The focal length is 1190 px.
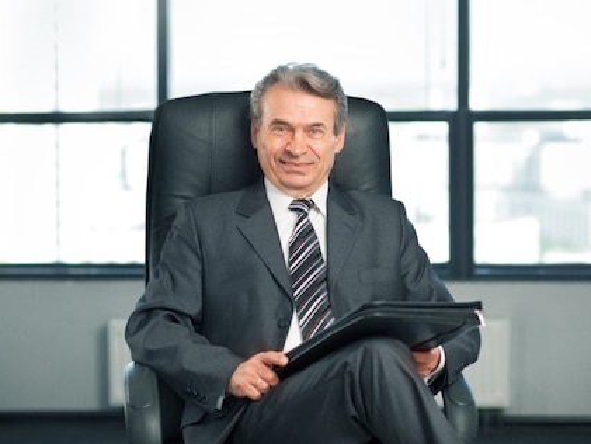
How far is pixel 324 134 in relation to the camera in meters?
2.64

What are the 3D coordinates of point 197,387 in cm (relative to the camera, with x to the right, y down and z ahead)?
(-19, 32, 227)

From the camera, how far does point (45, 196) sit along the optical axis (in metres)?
4.47

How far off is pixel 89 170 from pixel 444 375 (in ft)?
7.95

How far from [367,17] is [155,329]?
231 centimetres

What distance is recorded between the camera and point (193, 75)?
447cm

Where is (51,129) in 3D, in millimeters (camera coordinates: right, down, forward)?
(-919, -346, 4459)

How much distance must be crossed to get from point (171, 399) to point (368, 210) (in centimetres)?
62

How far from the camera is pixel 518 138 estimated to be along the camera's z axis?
438cm

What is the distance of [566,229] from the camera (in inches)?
173

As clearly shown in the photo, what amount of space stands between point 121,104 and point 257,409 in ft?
7.98

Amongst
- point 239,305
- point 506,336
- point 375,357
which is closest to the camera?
point 375,357

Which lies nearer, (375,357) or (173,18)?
(375,357)

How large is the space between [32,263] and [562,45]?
2.14 meters

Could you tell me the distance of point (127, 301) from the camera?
4.37 m

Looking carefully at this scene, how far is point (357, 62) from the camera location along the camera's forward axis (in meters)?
4.41

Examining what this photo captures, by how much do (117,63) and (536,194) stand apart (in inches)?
64.5

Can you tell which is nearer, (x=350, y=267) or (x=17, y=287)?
(x=350, y=267)

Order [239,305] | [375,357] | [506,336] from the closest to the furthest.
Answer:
1. [375,357]
2. [239,305]
3. [506,336]

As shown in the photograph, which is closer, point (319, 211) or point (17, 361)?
point (319, 211)

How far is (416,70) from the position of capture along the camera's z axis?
442 centimetres

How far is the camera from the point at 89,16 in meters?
4.47

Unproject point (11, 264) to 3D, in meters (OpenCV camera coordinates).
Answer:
(-1.07, 0.16, 4.48)
